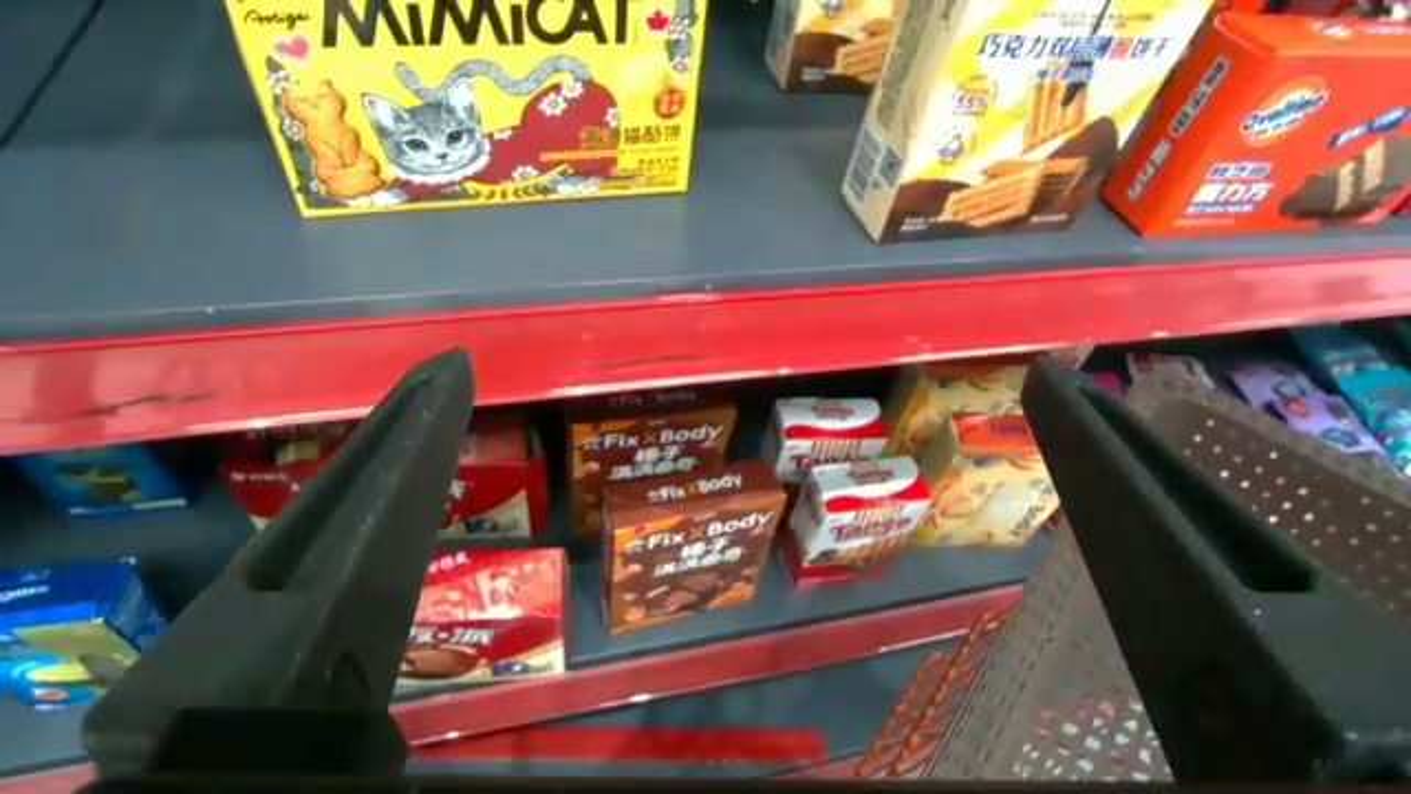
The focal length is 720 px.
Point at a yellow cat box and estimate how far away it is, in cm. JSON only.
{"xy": [475, 91], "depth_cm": 30.3}
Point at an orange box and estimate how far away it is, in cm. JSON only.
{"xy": [1290, 111], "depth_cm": 36.5}
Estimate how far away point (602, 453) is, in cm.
63.9
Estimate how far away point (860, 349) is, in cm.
37.5
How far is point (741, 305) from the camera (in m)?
0.346
